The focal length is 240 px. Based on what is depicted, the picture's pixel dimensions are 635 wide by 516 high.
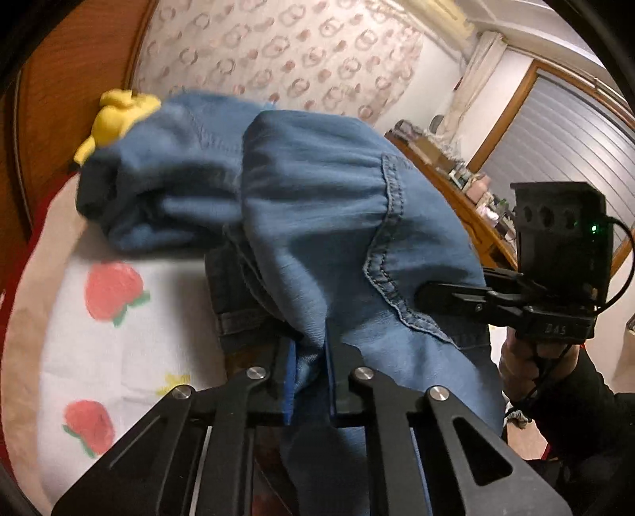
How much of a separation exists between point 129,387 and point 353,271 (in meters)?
0.142

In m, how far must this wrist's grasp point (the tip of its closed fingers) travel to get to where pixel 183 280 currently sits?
0.101

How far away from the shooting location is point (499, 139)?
4.494ft

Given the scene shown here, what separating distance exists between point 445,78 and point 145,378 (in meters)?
2.742

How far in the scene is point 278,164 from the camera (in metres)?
0.117

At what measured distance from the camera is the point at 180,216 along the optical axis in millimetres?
151

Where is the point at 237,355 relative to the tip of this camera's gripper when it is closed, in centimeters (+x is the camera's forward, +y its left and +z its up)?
(0.4, 4.4, -1.9)

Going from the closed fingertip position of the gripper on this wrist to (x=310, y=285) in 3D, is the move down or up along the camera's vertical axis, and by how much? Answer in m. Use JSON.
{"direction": "up", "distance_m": 0.025}

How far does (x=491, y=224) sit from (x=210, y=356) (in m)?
1.680

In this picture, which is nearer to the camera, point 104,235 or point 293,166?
point 293,166

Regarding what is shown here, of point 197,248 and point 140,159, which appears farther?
point 197,248

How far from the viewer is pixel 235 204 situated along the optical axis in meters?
0.176

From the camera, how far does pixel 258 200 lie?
11.5cm

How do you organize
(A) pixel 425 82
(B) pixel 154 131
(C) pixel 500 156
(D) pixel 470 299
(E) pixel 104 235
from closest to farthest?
(D) pixel 470 299
(E) pixel 104 235
(B) pixel 154 131
(C) pixel 500 156
(A) pixel 425 82

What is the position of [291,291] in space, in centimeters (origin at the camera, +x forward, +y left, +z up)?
(10.6, 0.9, -1.1)

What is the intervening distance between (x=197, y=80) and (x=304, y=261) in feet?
6.593

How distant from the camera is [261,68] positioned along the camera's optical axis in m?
1.374

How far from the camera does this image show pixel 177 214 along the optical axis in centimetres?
14.9

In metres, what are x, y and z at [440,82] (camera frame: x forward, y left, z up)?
(1.602, -1.232, 1.749)

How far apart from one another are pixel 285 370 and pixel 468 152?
7.479 ft

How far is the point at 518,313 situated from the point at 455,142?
2258mm

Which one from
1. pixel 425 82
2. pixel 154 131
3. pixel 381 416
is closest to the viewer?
pixel 381 416

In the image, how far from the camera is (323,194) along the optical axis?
0.376 ft

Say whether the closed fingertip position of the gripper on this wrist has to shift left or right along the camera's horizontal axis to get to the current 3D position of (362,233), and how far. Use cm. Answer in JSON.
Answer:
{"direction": "right", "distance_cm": 2.4}

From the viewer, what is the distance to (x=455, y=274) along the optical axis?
0.393 feet

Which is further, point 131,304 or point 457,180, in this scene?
point 457,180

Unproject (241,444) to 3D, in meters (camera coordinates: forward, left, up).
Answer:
(0.045, 0.017, -0.043)
